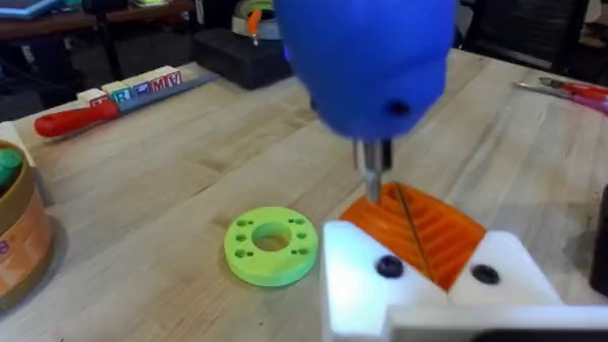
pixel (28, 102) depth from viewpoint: 210 cm
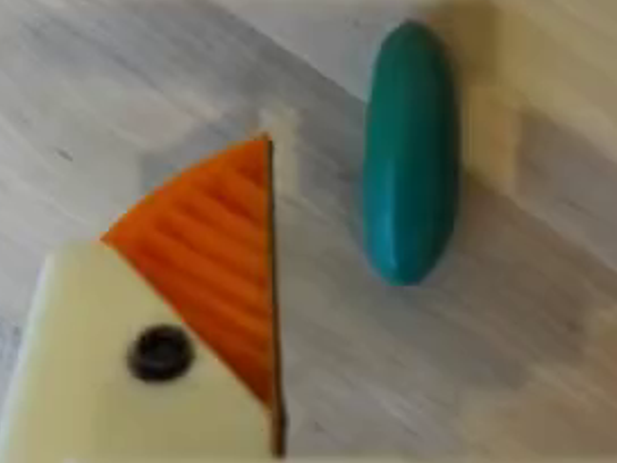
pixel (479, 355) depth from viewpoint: 32 cm
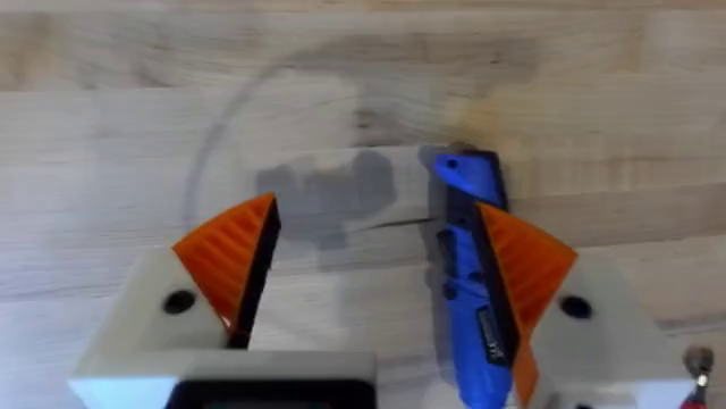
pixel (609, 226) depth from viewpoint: 34 cm
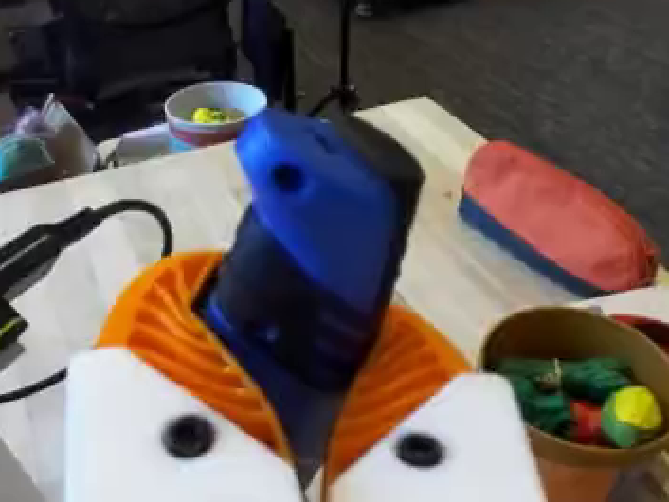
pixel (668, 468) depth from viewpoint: 51 cm
